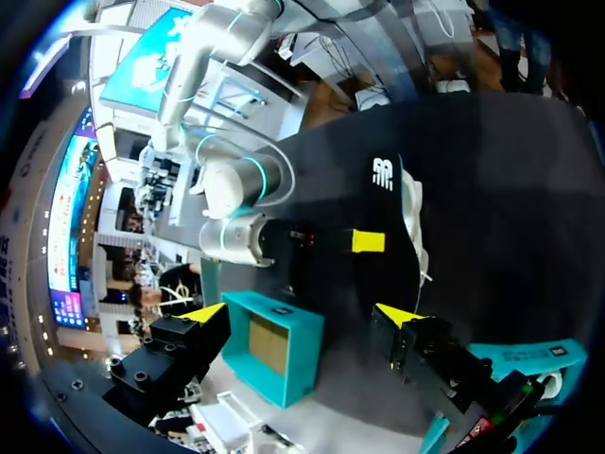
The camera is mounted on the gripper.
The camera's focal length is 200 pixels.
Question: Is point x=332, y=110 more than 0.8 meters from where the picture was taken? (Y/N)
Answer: Y

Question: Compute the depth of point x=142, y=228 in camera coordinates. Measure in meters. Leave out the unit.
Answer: 5.030

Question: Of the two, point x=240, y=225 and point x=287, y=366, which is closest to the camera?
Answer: point x=240, y=225

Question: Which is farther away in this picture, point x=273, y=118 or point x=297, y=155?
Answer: point x=273, y=118

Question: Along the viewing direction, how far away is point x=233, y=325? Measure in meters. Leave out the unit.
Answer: 0.709

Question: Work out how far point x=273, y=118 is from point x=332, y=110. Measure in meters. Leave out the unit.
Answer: 0.916

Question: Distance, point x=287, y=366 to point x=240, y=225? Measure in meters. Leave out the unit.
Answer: 0.368

